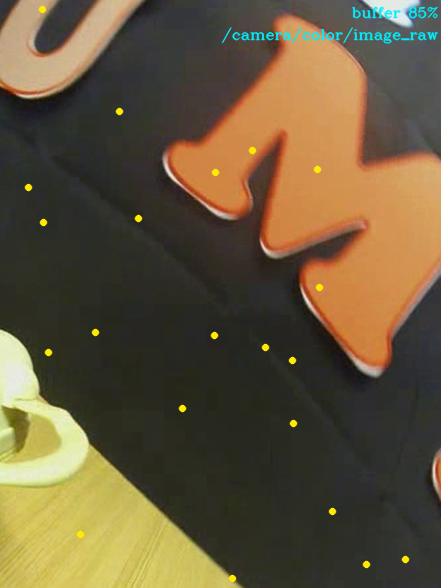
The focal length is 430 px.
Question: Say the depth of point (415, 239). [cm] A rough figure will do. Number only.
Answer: 42

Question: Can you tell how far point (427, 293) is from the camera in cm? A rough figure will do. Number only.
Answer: 42

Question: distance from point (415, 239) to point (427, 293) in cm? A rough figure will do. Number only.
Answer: 6

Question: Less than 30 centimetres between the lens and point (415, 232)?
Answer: no

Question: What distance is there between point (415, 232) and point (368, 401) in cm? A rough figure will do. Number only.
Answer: 20

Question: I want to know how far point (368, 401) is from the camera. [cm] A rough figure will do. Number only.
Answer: 45

